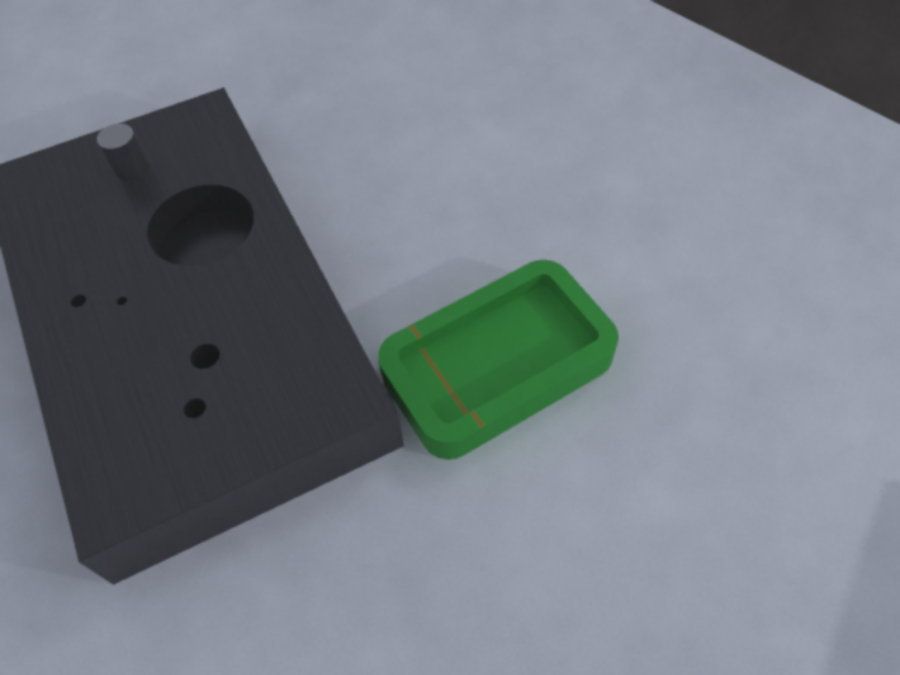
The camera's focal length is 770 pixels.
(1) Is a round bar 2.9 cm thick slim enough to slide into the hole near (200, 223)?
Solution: yes
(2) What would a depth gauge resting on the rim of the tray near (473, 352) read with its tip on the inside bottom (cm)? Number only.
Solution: 0.8
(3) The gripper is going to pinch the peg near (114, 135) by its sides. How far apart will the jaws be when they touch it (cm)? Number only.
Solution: 1.4
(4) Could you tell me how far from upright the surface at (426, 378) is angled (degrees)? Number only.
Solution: 90
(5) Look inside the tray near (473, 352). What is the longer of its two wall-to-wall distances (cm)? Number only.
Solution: 7.0
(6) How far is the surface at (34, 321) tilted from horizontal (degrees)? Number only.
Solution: 0
